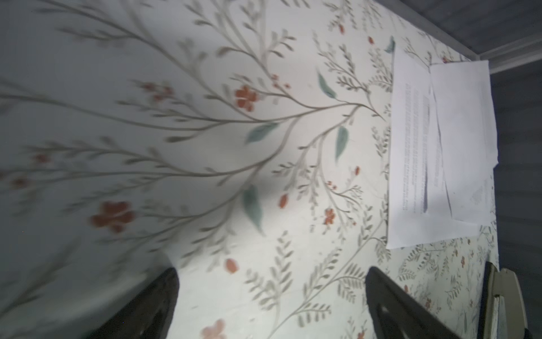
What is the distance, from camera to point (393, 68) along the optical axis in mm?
210

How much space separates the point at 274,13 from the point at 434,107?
0.840 feet

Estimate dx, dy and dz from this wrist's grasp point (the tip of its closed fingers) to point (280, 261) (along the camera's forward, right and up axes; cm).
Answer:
(3.7, 0.7, -0.8)

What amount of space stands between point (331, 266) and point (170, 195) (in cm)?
13.1

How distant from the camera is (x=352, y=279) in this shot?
0.168 meters

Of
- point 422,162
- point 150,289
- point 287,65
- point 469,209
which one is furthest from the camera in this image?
point 469,209

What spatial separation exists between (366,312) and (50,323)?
0.215m

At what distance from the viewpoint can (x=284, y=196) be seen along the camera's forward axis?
5.26 inches

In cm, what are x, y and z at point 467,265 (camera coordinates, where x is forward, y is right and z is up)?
(31.5, 32.6, -14.9)

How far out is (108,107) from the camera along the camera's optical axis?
0.086 m

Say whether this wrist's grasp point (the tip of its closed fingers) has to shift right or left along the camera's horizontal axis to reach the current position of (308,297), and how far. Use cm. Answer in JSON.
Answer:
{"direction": "right", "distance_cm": 2.9}

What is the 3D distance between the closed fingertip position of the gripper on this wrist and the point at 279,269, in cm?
3.9

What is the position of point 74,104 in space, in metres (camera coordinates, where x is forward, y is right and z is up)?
(0.081, -0.083, 0.026)

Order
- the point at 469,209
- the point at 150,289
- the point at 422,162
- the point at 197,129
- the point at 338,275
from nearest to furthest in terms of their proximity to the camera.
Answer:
1. the point at 150,289
2. the point at 197,129
3. the point at 338,275
4. the point at 422,162
5. the point at 469,209

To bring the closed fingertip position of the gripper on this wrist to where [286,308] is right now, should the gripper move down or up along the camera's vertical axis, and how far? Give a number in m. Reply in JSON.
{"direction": "down", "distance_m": 0.039}

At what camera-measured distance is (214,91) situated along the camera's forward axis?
0.363ft

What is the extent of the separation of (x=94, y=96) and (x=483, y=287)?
23.30 inches

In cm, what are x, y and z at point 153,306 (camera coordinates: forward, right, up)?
(7.5, -4.7, -5.1)

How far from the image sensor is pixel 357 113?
17.7cm

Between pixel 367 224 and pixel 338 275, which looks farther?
pixel 367 224

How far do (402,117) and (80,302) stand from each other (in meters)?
0.288

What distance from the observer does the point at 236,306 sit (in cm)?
11.4

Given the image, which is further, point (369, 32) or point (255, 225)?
point (369, 32)

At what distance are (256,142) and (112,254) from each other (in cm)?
9.0

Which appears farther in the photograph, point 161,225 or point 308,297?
point 308,297

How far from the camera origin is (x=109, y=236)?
85 mm

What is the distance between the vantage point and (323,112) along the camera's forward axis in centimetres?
15.5
